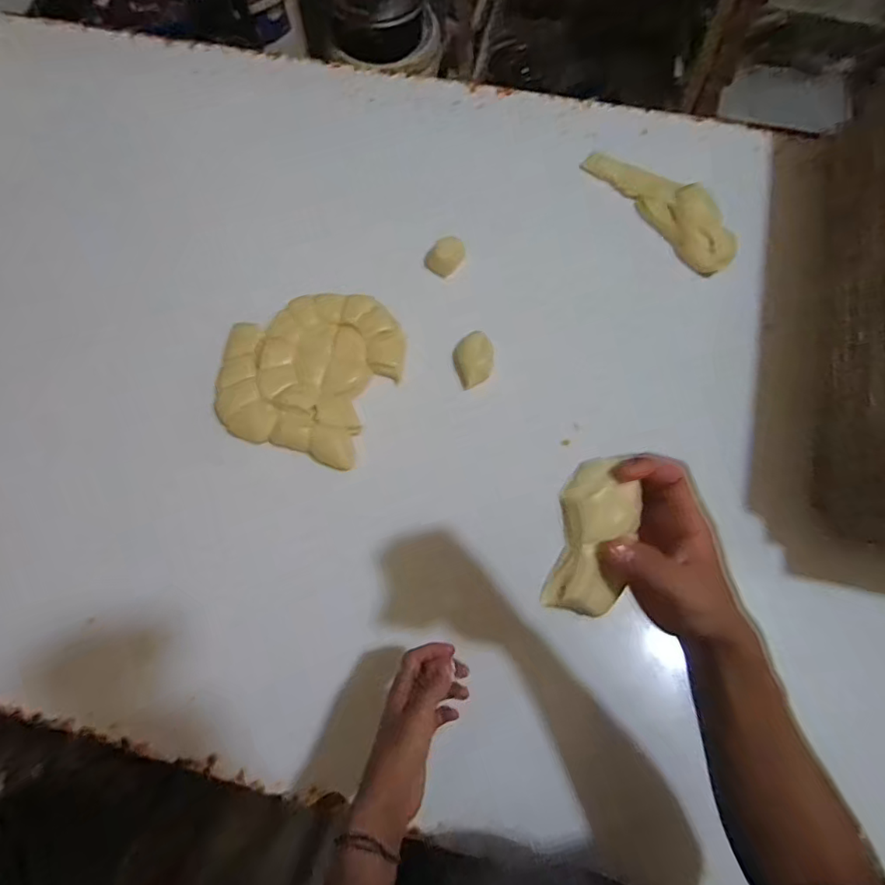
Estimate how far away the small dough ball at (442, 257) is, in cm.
75.1
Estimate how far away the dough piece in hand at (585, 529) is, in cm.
34.3
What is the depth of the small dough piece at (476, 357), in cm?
70.7
